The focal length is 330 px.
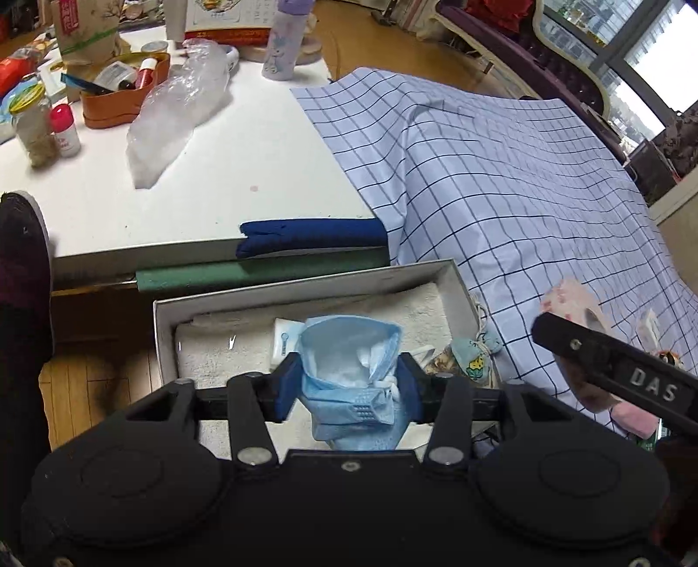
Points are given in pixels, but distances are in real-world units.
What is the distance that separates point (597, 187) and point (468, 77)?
1523mm

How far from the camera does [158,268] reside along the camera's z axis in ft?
1.139

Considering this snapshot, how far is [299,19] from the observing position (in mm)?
425

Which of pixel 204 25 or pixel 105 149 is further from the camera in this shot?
pixel 204 25

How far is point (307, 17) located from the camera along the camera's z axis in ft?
1.413

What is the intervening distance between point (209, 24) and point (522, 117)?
0.772 metres

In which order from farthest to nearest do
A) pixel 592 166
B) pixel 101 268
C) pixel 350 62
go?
pixel 350 62 > pixel 592 166 > pixel 101 268

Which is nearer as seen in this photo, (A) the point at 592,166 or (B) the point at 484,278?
(B) the point at 484,278

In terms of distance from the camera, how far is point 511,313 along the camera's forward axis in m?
0.343

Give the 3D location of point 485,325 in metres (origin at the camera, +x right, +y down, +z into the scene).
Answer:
(0.148, 0.045, 0.340)

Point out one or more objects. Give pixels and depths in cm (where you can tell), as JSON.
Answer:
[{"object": "plastic bag", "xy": [174, 114], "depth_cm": 36.3}, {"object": "white table", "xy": [209, 174], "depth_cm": 38.3}, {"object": "white towel", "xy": [227, 349], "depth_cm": 32.3}, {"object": "orange tray", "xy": [122, 105], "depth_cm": 34.2}, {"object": "checked sheet", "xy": [501, 183], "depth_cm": 43.4}, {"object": "pink pouch", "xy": [634, 421]}]

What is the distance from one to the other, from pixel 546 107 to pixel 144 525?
107.2cm

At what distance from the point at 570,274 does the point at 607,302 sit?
91mm

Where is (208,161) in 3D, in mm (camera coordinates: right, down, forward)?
(-196, -168, 392)

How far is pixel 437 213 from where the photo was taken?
415mm

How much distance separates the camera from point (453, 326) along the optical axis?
1.258ft

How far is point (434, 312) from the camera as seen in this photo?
1.299ft

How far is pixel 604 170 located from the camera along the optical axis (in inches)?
25.34
